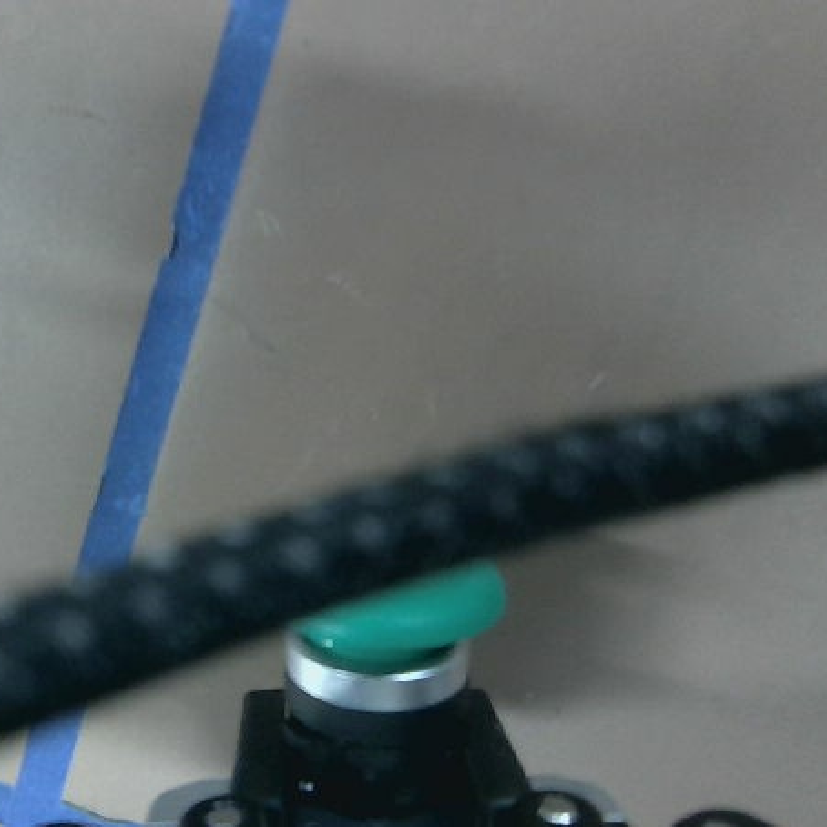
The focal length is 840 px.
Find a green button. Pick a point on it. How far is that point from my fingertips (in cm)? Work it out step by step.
Where the fingertips would meet: at (363, 743), depth ~ 16.0 cm
Green button: at (379, 633), depth ~ 13.4 cm
Forward = object depth - fingertip depth = 13.4 - 16.0 = -2.6 cm
Right of the fingertips ~ 0.0 cm
Down from the fingertips ~ -2.7 cm
Distance = sqrt(forward**2 + right**2 + down**2) = sqrt((-2.6)**2 + 0.0**2 + (-2.7)**2) = 3.7 cm
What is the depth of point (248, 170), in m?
0.161
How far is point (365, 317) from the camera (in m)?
0.164
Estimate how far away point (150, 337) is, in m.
0.166
